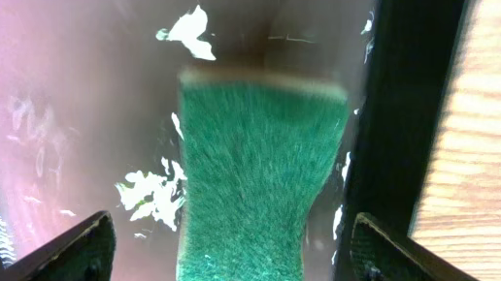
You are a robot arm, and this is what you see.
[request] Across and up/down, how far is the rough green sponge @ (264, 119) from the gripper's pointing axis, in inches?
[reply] right by 0.4 in, then up by 1.1 in
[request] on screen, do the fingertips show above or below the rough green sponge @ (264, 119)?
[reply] below
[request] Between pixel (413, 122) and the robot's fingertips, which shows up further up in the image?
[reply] pixel (413, 122)
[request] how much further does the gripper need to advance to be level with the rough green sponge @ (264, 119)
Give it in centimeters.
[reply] 2.0 cm
